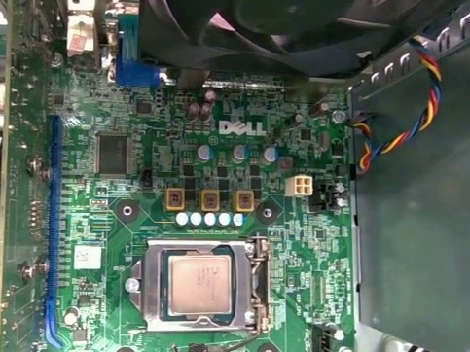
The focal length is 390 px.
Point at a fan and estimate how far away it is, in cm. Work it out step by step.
Pixel: (292, 18)
Edge pixels: (140, 19), (434, 19)
Apparent size = 434 - 140 = 294 px
True size ≈ 9.4 cm
Depth = focal length · true size / apparent size = 390 · 9.4 / 294 = 12.5 cm
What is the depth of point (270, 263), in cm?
20.7
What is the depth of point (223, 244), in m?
0.20
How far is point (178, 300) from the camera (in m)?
0.19
